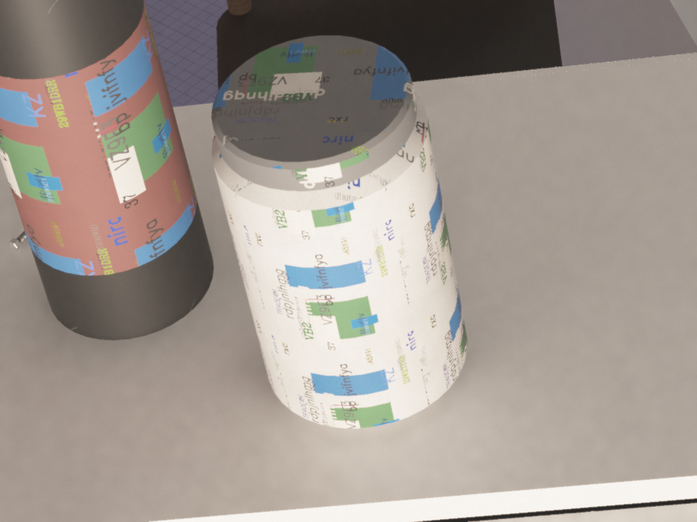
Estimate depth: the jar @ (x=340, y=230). 39 in.
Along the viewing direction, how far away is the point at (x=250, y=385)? 44 in.
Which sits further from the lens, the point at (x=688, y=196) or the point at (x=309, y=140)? The point at (x=688, y=196).
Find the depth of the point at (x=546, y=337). 43 in.
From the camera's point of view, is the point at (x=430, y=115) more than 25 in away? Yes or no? Yes.
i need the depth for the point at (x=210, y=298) 45 in.
